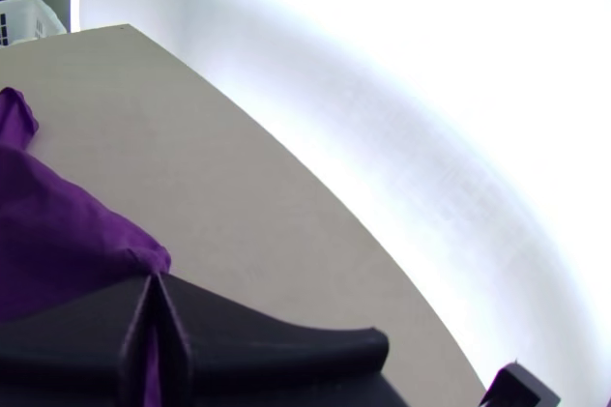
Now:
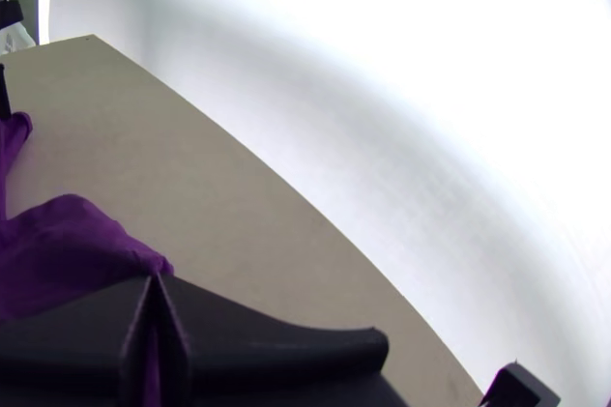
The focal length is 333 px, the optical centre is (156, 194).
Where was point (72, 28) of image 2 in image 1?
[106, 16]
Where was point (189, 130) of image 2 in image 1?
[228, 132]
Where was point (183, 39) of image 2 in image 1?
[223, 32]
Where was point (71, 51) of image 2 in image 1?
[102, 40]
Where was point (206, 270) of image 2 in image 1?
[243, 293]
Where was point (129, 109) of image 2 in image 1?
[163, 105]
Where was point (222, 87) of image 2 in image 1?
[264, 86]
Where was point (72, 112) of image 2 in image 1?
[101, 105]
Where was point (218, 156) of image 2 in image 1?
[259, 162]
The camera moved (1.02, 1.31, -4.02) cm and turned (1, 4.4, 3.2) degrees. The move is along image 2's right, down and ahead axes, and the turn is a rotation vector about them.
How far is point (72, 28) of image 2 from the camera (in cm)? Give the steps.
Same point in image 1: (106, 16)
Lens distortion: too large to triangulate
Depth: about 86.1 cm
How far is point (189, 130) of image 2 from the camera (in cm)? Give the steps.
Same point in image 1: (228, 132)
Lens distortion: small
Corrected for the turn = (228, 132) rotated by (-1, -4.4, -3.2) degrees = (198, 136)
Shift in x = 198 - 189 = 9 px, too small to triangulate
Depth: about 46.4 cm
